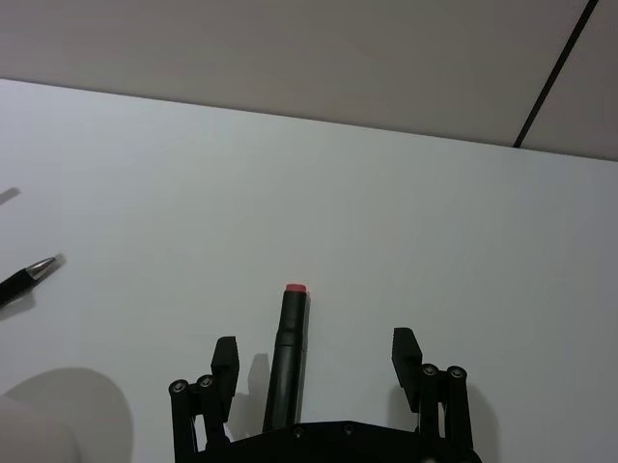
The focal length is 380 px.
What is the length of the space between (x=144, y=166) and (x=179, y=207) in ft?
0.181

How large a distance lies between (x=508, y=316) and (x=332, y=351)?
0.101 metres

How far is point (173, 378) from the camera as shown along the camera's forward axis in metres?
0.207

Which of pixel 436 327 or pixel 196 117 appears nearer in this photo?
pixel 436 327

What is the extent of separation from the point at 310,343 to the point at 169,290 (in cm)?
9.6

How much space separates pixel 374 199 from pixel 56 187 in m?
0.244

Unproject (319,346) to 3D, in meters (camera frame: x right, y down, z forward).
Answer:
(0.007, 0.065, 0.215)

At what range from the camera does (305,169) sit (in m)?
0.282

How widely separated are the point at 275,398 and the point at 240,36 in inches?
9.32

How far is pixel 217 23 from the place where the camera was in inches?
10.39

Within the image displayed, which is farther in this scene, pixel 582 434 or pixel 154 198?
pixel 154 198

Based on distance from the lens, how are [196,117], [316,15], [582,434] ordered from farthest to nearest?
1. [196,117]
2. [316,15]
3. [582,434]

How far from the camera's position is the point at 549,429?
184mm

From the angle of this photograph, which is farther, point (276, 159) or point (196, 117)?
point (196, 117)

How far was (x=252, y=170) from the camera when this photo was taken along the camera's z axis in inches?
11.33

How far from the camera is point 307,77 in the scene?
279 mm

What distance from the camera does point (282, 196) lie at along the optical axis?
0.272m

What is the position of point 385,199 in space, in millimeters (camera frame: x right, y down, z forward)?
(54, -23, 262)

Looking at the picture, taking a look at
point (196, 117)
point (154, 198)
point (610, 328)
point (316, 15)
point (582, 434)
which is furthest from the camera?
point (196, 117)

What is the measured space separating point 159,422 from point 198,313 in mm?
62

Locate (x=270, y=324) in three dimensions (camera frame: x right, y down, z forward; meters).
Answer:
(-0.021, 0.055, 0.226)

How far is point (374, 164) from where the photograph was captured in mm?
277

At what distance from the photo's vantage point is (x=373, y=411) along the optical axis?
19.4 centimetres
